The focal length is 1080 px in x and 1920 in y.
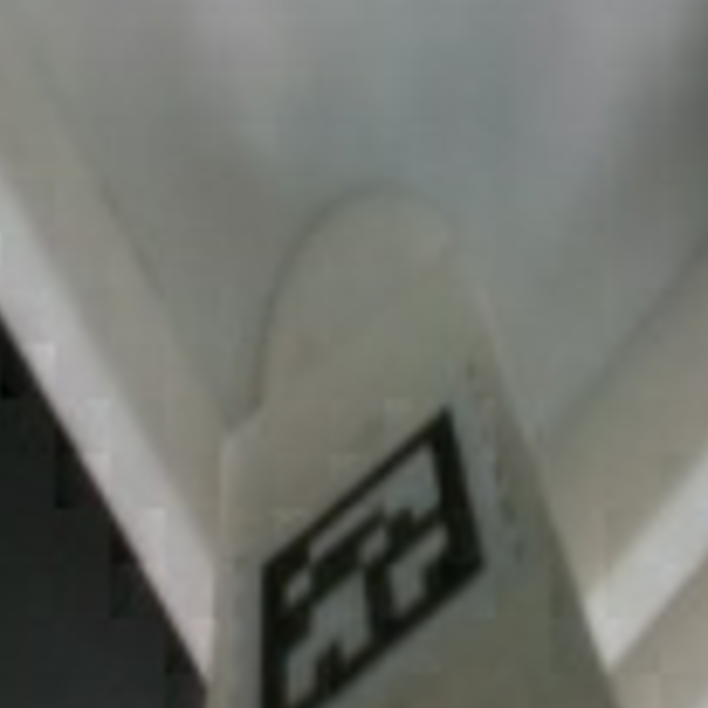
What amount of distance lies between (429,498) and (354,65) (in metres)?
0.06

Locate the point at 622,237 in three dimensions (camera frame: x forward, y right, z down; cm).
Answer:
(15.2, 3.8, -0.9)

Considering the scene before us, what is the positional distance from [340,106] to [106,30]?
0.101 ft

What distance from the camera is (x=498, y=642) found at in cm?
7.6

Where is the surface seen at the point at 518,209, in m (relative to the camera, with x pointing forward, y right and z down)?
(0.150, 0.023, -0.011)

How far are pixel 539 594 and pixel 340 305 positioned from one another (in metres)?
0.07

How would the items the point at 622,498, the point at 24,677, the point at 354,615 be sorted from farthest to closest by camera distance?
1. the point at 24,677
2. the point at 622,498
3. the point at 354,615

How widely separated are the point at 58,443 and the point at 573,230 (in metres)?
0.07

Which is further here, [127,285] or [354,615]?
[127,285]

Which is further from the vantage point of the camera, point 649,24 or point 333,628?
point 649,24

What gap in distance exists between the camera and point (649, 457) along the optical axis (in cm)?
13.7

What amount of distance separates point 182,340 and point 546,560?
82mm

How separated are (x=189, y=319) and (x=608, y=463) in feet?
0.19

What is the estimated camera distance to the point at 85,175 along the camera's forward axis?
0.15 meters

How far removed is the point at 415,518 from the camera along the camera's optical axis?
0.09 metres

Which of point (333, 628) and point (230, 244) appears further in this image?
point (230, 244)

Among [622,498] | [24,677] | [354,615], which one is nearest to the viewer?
[354,615]

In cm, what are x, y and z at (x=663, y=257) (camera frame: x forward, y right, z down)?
(15.2, 4.4, -0.8)

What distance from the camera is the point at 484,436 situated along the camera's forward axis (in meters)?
0.09

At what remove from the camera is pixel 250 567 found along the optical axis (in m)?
0.10

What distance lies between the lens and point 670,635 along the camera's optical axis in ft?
0.48

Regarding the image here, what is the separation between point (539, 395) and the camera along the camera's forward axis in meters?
0.16

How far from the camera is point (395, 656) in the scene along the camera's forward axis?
3.24 inches
